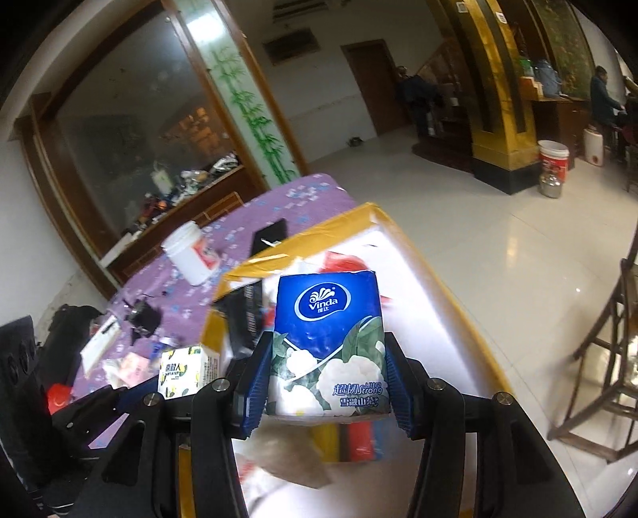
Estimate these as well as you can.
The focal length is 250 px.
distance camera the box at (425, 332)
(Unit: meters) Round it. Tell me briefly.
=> Around 0.2 metres.
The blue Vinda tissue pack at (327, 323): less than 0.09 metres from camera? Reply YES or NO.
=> NO
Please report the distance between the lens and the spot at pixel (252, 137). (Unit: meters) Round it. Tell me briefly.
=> 1.2 metres from the camera.
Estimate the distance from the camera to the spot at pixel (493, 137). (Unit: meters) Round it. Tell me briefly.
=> It's roughly 1.3 metres from the lens.
